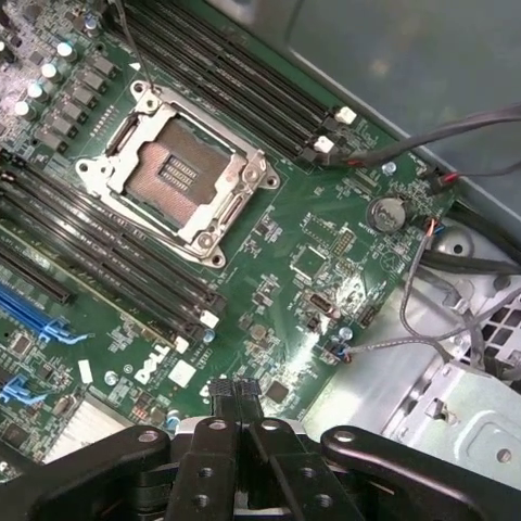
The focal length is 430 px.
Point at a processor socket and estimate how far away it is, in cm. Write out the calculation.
Position in the image: (174, 170)
Opposite edges: (116, 131), (238, 215)
Size in pixels = √((238 − 116)² + (215 − 131)²) = 148 px
Physical size ≈ 8.4 cm
Depth = focal length × physical size ÷ size in pixels = 430 × 8.4 ÷ 148 = 24.4 cm
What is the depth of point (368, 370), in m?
0.273
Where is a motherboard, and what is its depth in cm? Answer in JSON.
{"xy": [113, 228], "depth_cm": 24.8}
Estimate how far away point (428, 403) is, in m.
0.181
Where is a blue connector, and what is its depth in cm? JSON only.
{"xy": [12, 391], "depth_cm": 23.8}
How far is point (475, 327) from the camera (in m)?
0.262
